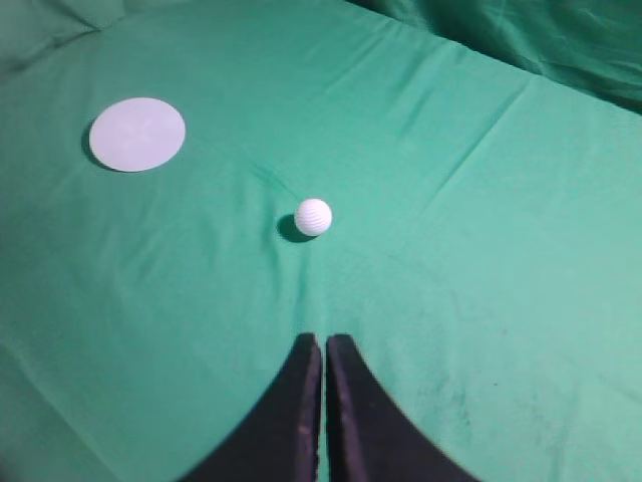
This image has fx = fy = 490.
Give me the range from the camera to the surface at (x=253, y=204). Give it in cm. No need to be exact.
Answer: about 59 cm
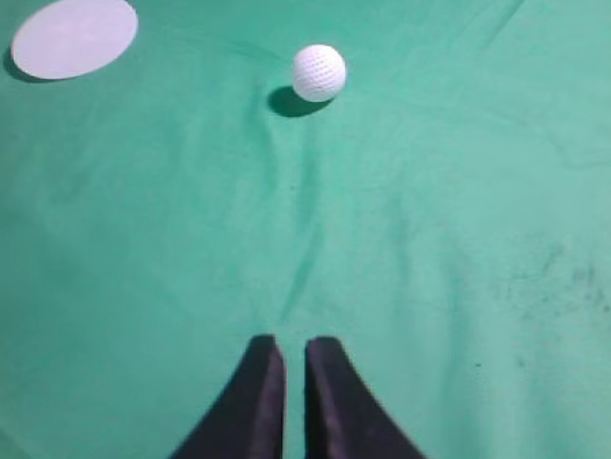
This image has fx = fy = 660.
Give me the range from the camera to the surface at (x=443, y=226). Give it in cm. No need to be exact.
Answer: about 40 cm
